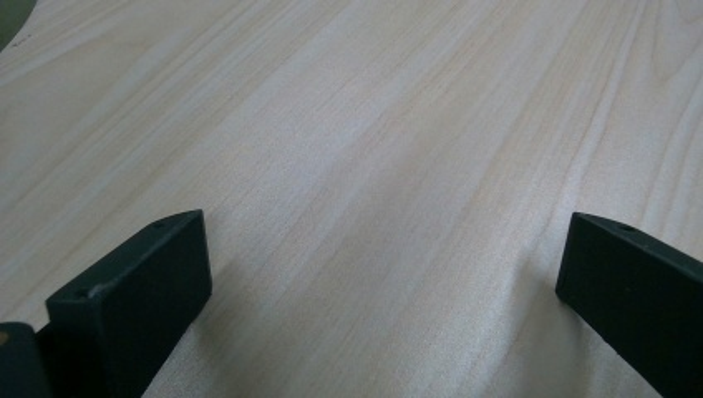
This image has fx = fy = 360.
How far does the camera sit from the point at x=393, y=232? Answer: approximately 10.6 centimetres
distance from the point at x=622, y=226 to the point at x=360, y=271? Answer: approximately 6.2 centimetres
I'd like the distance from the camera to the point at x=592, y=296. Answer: approximately 7.7 centimetres
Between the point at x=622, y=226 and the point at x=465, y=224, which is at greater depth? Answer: the point at x=465, y=224
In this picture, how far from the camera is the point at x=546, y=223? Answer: approximately 10.8 centimetres
